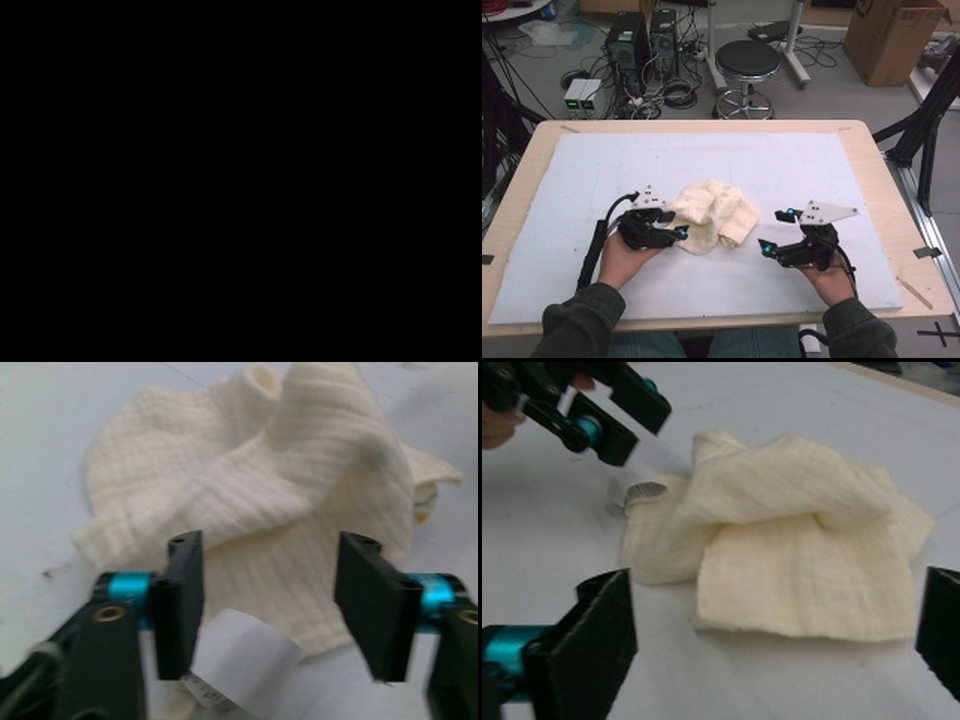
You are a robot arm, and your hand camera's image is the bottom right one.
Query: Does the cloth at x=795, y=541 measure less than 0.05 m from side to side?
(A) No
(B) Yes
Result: A
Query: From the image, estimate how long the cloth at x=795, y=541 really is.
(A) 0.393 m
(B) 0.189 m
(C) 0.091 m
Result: B
